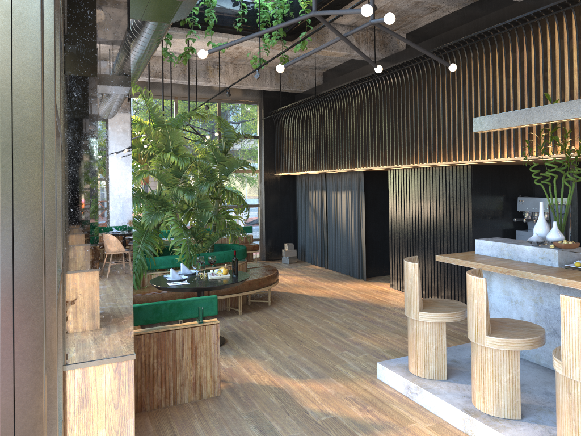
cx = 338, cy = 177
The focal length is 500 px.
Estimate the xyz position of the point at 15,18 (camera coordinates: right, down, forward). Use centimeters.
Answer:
(-72, -35, 112)

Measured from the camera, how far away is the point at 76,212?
295 centimetres

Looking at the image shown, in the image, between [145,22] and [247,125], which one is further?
[247,125]

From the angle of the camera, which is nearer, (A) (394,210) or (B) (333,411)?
(B) (333,411)

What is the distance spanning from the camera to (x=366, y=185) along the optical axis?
9.61 meters

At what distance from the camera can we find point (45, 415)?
114cm

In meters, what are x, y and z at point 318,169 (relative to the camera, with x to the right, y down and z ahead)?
(-0.40, -0.16, 9.97)

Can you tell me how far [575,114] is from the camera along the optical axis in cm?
417

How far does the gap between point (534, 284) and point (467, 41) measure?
2975 millimetres

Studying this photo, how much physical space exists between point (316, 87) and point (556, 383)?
8.91 metres

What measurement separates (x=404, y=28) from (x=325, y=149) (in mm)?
2655

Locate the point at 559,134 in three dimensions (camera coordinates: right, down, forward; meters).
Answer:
(2.23, -0.44, 5.08)

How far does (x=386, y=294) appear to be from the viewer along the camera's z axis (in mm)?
8100

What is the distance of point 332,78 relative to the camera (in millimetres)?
11496

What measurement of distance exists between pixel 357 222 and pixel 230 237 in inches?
92.9

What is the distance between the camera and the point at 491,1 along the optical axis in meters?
7.14

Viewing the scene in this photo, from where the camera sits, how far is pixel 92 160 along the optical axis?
299cm

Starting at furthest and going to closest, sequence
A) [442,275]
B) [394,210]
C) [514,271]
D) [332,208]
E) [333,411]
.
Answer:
[332,208]
[394,210]
[442,275]
[514,271]
[333,411]

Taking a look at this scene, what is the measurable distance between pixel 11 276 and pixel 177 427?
320 centimetres

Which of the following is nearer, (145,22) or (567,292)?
(567,292)

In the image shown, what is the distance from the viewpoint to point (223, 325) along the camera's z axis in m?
6.48

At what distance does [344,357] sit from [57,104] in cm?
366

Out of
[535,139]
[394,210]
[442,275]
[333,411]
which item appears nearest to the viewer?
[333,411]
